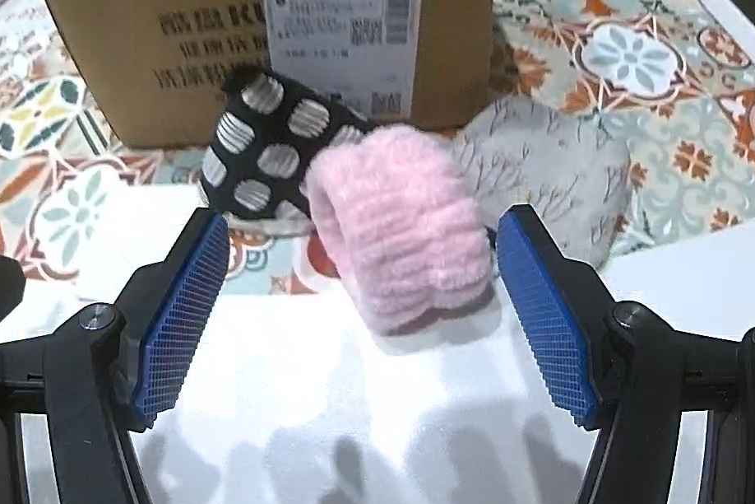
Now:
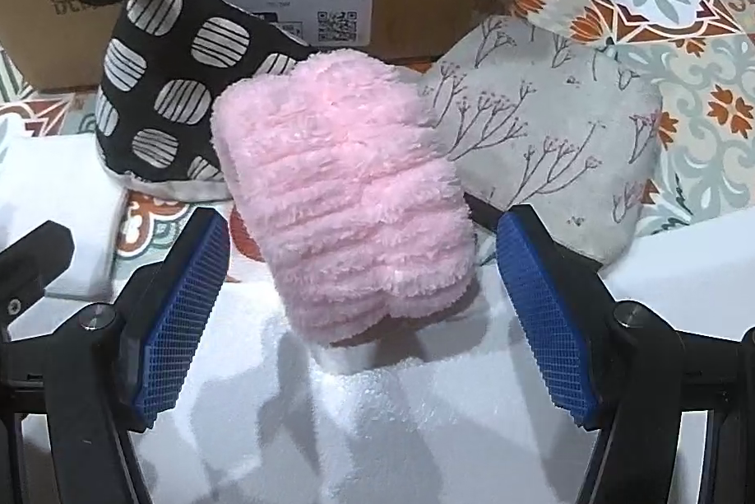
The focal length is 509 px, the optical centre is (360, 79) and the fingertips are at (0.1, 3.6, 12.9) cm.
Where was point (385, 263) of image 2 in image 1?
[432, 266]
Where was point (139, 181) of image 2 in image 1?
[235, 220]
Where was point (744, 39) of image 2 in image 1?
[710, 101]
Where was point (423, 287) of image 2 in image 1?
[457, 282]
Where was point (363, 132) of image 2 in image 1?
[418, 181]
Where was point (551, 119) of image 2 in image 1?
[546, 171]
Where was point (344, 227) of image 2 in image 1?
[407, 242]
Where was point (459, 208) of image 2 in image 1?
[480, 230]
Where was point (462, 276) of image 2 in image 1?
[483, 275]
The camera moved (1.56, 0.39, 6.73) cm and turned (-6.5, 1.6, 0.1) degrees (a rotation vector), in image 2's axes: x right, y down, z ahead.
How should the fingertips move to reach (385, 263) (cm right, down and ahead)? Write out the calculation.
In image 1: (432, 266)
Lens distortion: too large to triangulate
Depth ≈ 11.2 cm
Right of the camera ≈ 0.6 cm
Down from the camera ≈ 4.2 cm
From the fingertips = (right, down, depth) − fingertips = (0.6, 4.2, 11.2) − (0.1, 3.6, 12.9) = (0.5, 0.6, -1.7) cm
Would the fingertips close on that exact spot? yes
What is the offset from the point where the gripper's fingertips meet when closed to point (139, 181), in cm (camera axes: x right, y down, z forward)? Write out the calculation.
In image 1: (235, 220)
Lens distortion: too large to triangulate
Depth ≈ 17.8 cm
Right of the camera ≈ -8.4 cm
Down from the camera ≈ 3.9 cm
From the fingertips = (right, down, depth) − fingertips = (-8.4, 3.9, 17.8) − (0.1, 3.6, 12.9) = (-8.5, 0.3, 4.9) cm
Would the fingertips close on that exact spot? no
